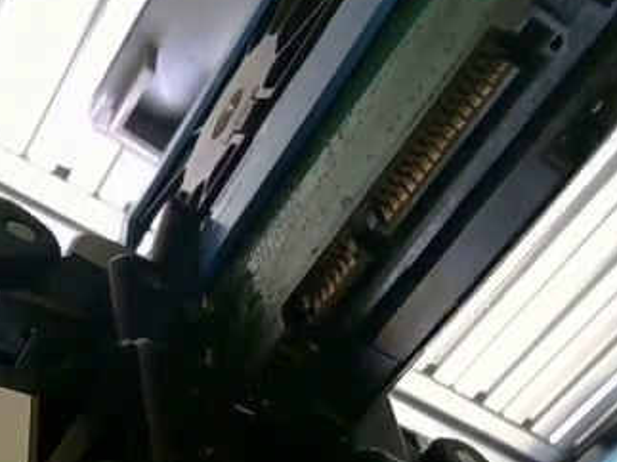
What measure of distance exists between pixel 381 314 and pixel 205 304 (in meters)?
0.037

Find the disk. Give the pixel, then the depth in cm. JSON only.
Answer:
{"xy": [390, 136], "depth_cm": 10.6}

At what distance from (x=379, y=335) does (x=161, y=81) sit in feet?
0.860

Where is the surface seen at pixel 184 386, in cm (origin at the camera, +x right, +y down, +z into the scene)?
(-1.6, 2.0, 9.4)

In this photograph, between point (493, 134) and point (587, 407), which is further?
point (587, 407)

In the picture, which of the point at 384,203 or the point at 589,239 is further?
the point at 589,239

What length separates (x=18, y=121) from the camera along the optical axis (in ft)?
1.165

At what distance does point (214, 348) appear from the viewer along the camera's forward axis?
12.1cm

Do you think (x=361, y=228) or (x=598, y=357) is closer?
(x=361, y=228)

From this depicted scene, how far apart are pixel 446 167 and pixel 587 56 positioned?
20 millimetres

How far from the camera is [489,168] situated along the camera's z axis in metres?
0.101

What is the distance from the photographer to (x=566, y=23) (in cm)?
9.6

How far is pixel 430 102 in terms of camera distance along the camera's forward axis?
102mm

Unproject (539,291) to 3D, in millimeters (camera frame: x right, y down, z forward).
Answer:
(124, 34, 432)

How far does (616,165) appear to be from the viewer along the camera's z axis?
0.405m

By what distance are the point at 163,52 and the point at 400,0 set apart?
0.782 ft

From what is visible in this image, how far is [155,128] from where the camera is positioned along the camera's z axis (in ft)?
1.147

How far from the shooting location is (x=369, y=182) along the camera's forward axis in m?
0.106
